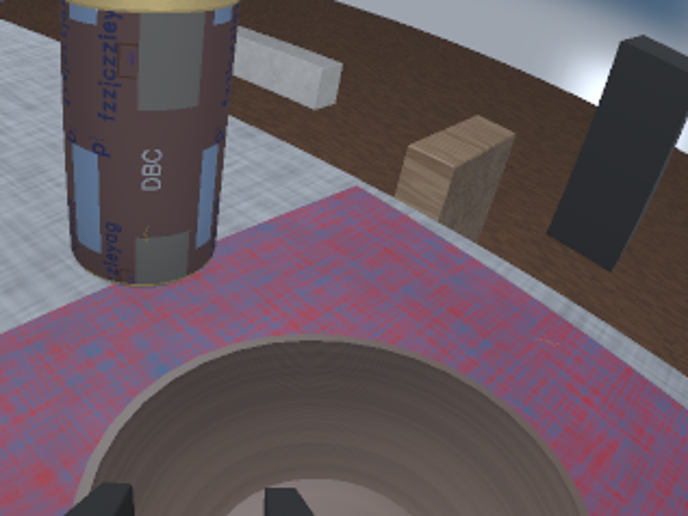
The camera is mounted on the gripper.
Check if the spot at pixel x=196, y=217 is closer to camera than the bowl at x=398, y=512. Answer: No
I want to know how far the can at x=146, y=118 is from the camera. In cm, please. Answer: 20.3 centimeters
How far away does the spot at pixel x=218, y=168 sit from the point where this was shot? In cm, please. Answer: 24.2 centimeters
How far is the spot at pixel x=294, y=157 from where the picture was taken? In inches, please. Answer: 14.9 inches
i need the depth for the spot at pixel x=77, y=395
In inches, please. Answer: 7.8 inches
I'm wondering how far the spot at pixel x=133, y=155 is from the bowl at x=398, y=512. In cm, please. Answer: 15.1 centimeters
